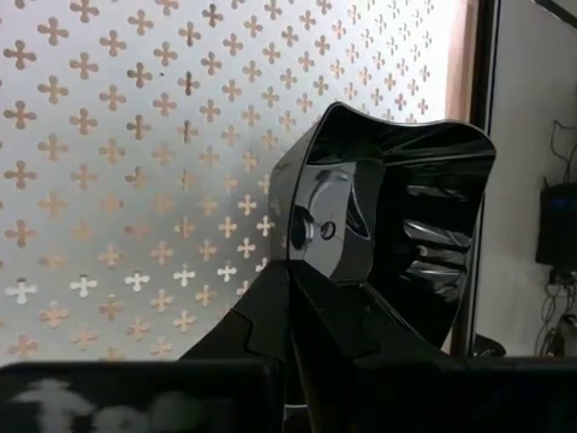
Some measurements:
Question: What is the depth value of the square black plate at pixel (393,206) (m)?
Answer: 0.155

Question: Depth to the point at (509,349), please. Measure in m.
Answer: 2.275

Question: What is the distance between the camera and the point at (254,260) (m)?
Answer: 0.147

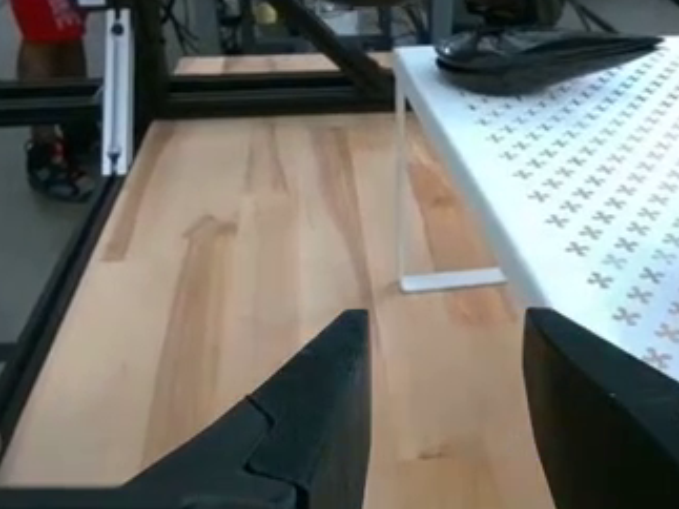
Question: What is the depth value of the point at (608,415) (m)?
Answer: 0.079

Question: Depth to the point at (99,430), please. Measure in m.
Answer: 0.348

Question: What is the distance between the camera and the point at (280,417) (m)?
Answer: 0.072

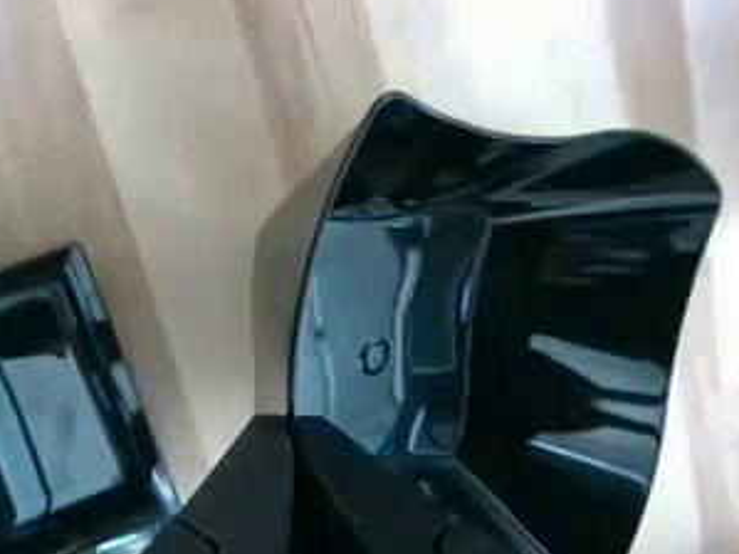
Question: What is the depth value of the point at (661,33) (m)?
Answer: 0.196

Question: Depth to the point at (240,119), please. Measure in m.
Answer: 0.162

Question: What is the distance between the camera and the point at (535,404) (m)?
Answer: 0.150

